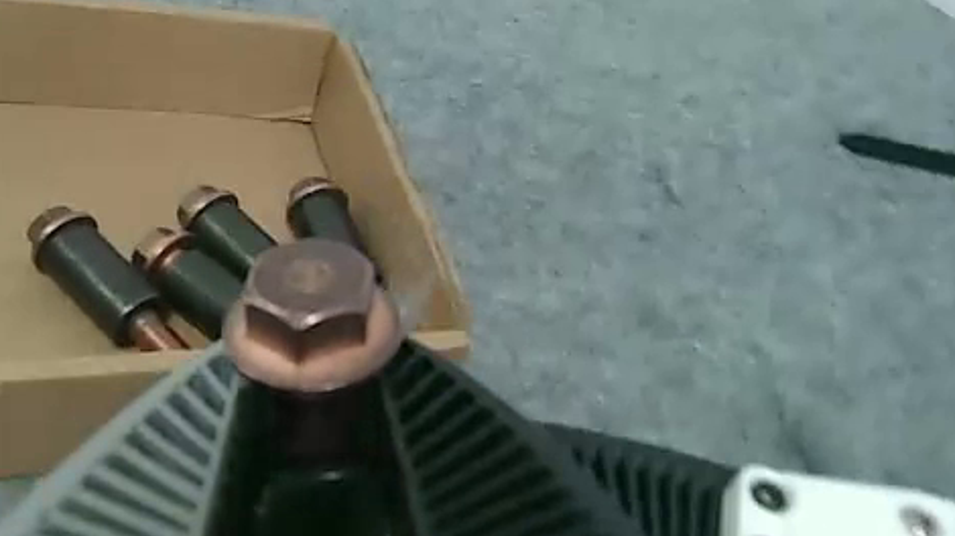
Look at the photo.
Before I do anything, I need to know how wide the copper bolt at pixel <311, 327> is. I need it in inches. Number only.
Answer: 0.8
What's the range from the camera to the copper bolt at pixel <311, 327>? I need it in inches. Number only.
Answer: 4.4
